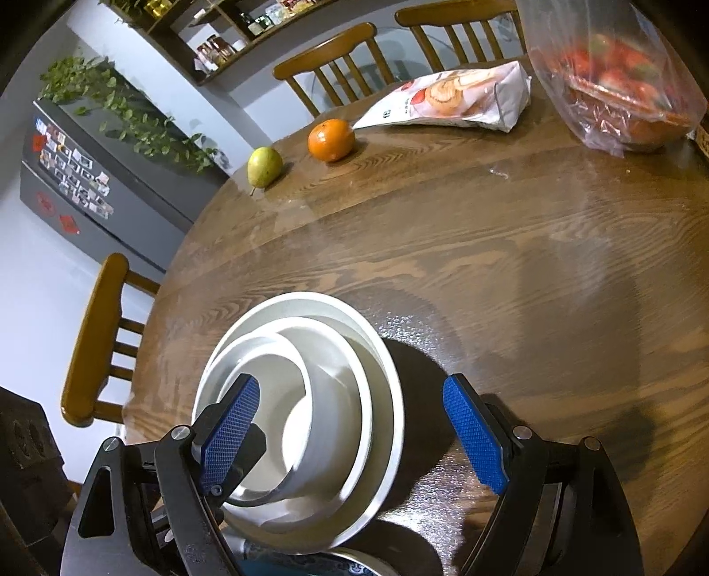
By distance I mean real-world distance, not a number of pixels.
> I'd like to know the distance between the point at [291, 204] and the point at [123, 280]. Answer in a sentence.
The real-world distance between the point at [291, 204] and the point at [123, 280] is approximately 532 millimetres.
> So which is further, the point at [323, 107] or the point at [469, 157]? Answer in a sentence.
Of the point at [323, 107] and the point at [469, 157], the more distant from the viewpoint is the point at [323, 107].
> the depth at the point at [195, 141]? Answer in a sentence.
The z-distance from the camera to the point at [195, 141] is 1016 millimetres.
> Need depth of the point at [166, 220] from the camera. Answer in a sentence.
The point at [166, 220] lies at roughly 948 millimetres from the camera.
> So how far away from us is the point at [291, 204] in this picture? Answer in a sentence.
The estimated depth of the point at [291, 204] from the camera is 319 millimetres.
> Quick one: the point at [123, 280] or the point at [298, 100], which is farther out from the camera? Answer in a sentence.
Measured from the camera, the farther of the point at [298, 100] and the point at [123, 280] is the point at [298, 100].
